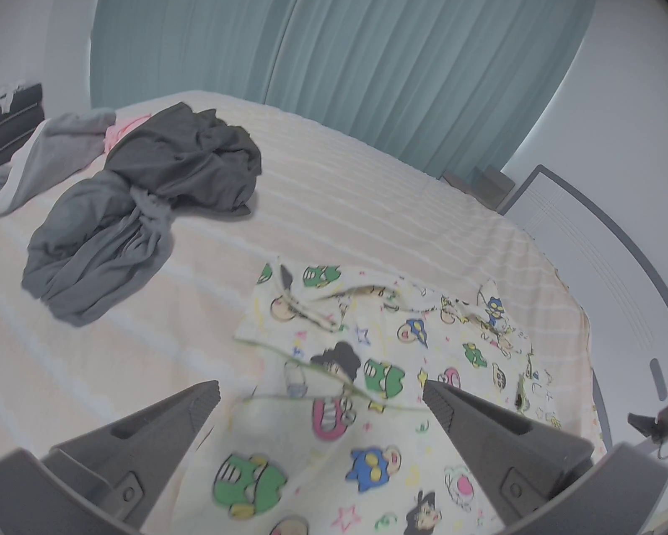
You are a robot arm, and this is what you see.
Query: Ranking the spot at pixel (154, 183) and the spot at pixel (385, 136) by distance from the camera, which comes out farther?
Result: The spot at pixel (385, 136).
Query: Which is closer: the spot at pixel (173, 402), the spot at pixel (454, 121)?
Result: The spot at pixel (173, 402).
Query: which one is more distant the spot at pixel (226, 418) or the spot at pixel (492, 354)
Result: The spot at pixel (492, 354).
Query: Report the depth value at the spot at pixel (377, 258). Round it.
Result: 36 centimetres.
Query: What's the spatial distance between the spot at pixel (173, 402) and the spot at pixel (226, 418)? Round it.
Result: 10 centimetres.
